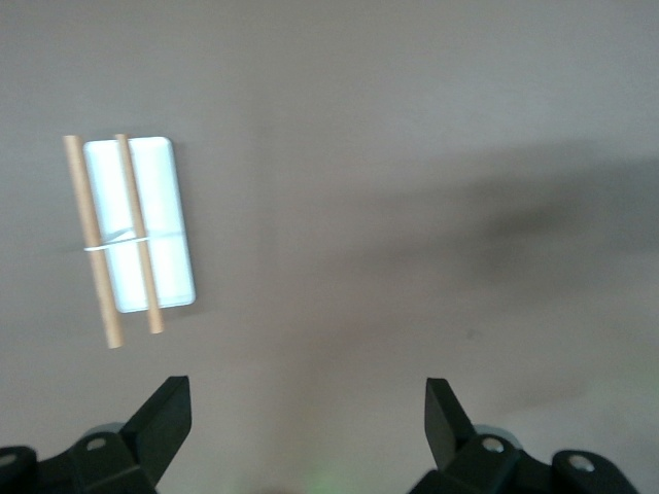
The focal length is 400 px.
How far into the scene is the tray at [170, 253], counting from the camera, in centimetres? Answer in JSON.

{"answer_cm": 57.6}

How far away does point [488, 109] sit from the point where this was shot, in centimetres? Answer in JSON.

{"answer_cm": 62.7}

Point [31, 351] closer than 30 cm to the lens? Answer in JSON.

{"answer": false}

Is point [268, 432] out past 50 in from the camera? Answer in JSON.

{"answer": false}

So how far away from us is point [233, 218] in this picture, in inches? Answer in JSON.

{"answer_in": 23.2}

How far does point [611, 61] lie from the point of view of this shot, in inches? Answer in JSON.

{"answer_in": 25.5}

